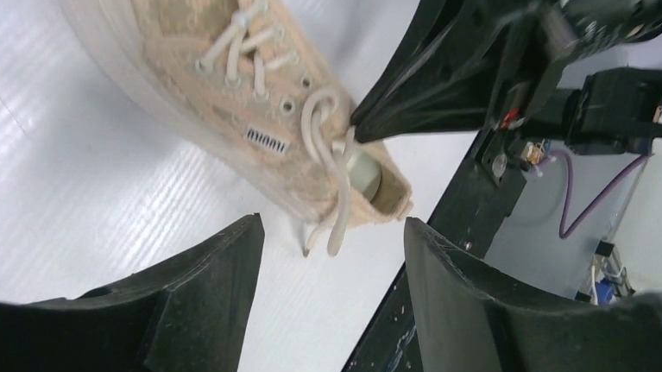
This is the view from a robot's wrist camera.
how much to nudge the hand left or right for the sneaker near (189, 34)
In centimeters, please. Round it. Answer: left: 8
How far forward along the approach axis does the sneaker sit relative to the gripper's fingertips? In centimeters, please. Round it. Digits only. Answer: 10
